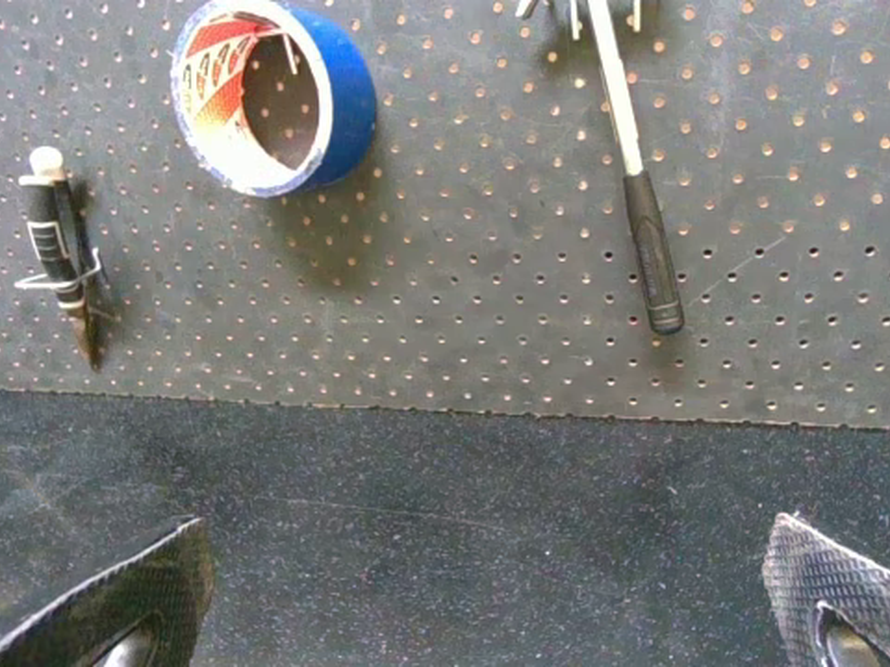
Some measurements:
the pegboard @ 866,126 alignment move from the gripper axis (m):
0.170 right; 0.028 up
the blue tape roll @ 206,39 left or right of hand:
left
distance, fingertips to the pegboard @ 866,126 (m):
0.281
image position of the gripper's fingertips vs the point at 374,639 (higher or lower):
higher
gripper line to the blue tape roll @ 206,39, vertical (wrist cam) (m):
0.063 up
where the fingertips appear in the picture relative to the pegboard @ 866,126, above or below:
below
